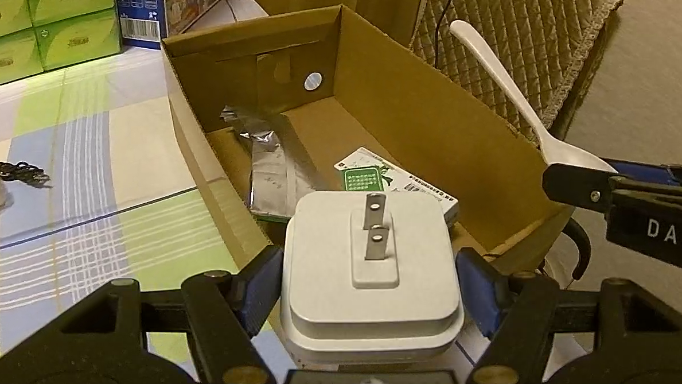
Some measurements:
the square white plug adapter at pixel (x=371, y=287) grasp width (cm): 5.4
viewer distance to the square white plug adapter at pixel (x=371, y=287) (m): 0.125
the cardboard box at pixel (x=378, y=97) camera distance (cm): 47.5
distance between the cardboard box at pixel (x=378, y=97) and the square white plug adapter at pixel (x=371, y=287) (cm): 36.4
